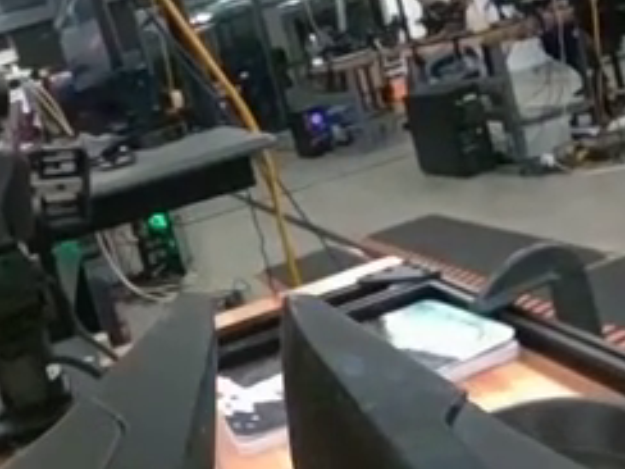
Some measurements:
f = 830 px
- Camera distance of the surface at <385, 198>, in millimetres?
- 4709 mm
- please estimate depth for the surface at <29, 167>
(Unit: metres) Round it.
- 0.56 m
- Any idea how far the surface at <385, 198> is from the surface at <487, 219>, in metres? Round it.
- 0.93 m
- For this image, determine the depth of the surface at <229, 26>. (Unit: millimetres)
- 5271 mm
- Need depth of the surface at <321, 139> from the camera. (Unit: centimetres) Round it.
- 555 cm
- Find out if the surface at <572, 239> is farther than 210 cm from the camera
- yes
